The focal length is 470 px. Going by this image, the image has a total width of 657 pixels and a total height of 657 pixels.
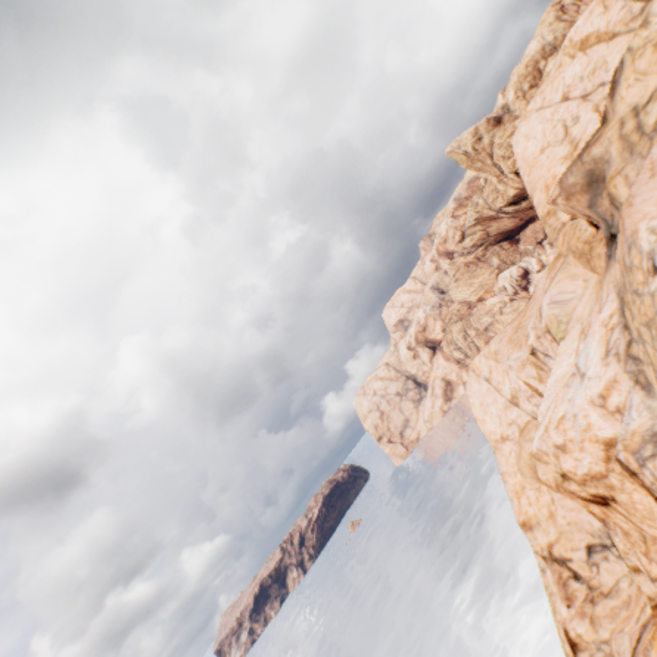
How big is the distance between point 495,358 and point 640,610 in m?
17.7

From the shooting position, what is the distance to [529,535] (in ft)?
136

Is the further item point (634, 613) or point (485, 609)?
point (485, 609)

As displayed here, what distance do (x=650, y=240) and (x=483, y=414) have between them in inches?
1348

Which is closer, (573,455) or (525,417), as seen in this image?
(573,455)

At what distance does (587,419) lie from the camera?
14.5m

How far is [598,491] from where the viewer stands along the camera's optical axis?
51.1 feet

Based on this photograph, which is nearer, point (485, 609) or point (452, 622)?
point (485, 609)

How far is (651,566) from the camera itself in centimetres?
1573

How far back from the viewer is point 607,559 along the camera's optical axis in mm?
35989

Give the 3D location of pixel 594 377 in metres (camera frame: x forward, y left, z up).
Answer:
(14.06, -7.68, -1.36)

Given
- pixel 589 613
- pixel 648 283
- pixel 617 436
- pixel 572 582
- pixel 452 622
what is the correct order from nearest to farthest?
pixel 648 283
pixel 617 436
pixel 589 613
pixel 572 582
pixel 452 622

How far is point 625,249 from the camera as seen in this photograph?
11565 mm

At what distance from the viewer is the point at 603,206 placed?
73.0ft

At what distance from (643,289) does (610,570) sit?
33.9 meters

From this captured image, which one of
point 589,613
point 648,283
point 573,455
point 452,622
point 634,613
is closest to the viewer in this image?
point 648,283

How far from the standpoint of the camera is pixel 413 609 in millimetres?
74926

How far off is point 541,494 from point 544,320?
724 inches

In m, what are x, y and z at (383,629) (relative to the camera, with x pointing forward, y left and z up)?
(80.05, -8.92, -48.73)

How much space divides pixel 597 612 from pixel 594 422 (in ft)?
97.0

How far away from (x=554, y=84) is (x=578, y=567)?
36.5 m

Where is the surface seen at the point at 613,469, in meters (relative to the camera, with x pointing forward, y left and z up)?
(13.86, -8.02, -3.90)

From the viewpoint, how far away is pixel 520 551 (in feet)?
189
